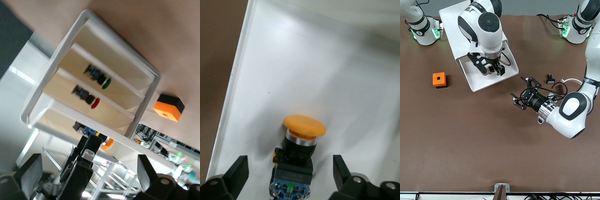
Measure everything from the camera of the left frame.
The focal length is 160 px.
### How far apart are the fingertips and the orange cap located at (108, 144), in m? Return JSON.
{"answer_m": 0.151}

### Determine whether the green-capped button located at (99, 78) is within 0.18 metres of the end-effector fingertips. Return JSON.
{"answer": false}

